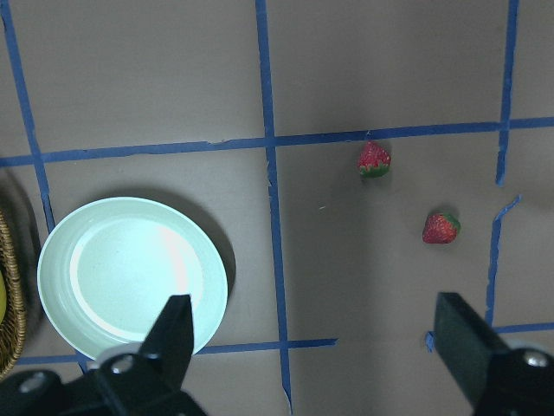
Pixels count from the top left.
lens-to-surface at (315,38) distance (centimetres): 38.4
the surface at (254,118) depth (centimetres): 40.2
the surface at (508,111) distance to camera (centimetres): 40.4
